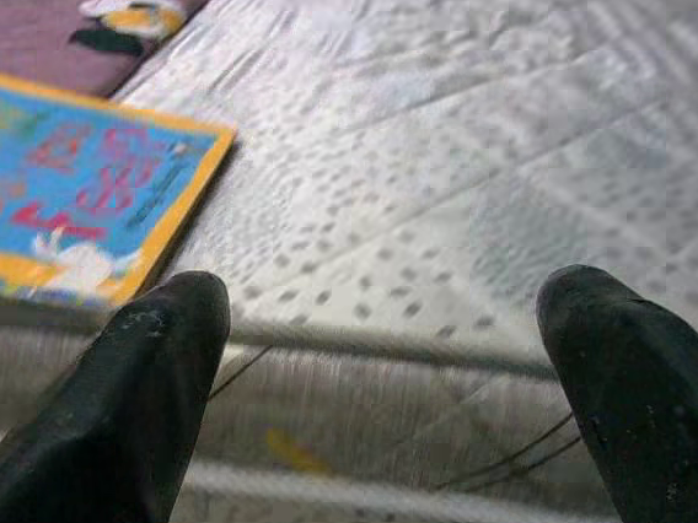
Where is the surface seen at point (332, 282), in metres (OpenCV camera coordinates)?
(-0.008, 0.011, 0.239)

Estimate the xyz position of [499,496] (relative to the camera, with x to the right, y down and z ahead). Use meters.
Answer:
(0.066, 0.104, 0.215)

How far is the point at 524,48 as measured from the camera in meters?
0.464

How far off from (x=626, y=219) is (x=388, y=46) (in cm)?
29.2

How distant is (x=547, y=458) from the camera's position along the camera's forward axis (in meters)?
0.204

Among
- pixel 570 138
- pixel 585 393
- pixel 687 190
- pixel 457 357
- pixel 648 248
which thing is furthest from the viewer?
pixel 570 138

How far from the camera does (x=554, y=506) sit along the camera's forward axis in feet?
0.698

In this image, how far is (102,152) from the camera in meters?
0.295

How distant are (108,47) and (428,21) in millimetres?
311

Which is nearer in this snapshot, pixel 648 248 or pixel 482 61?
pixel 648 248

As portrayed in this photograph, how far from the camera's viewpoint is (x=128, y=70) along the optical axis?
0.419 metres

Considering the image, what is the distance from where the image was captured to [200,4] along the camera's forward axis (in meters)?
0.559

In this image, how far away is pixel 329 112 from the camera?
36.9 centimetres

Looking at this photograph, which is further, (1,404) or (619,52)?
(619,52)

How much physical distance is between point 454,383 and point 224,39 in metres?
0.418

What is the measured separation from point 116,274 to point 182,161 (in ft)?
0.329

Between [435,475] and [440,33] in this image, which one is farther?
[440,33]

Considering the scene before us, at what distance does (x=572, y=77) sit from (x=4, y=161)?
0.412 metres

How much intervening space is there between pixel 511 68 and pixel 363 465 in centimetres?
35.9

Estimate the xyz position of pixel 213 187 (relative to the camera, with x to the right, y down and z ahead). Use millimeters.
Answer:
(-81, -44, 299)

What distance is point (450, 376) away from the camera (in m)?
0.207

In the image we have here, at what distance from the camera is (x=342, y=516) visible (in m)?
0.240

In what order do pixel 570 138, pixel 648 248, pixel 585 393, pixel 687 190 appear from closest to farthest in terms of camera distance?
pixel 585 393 < pixel 648 248 < pixel 687 190 < pixel 570 138
